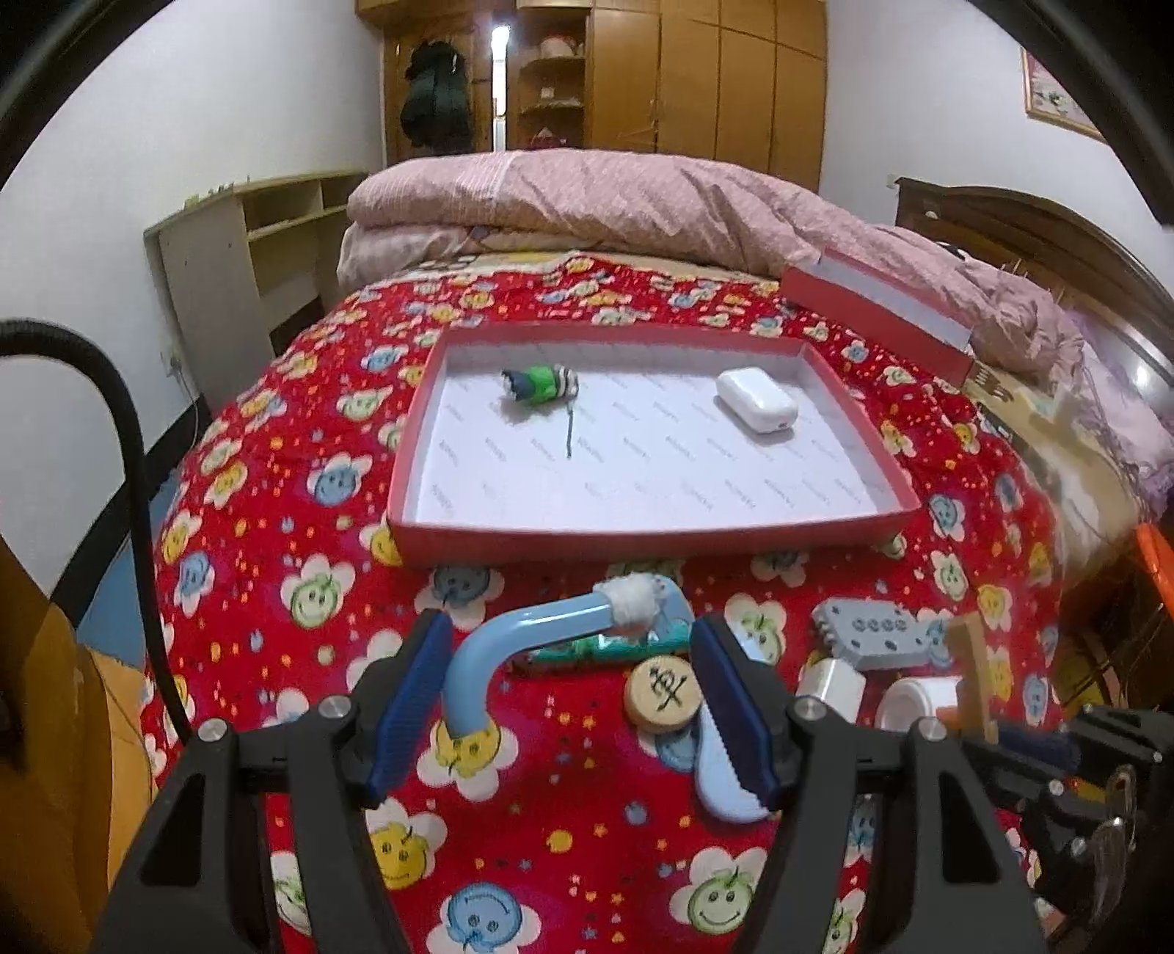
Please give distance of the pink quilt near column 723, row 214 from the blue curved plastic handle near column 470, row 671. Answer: 88.7 cm
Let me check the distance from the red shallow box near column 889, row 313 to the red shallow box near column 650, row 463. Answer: 42.5 cm
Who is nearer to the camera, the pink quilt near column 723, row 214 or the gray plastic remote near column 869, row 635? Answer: the gray plastic remote
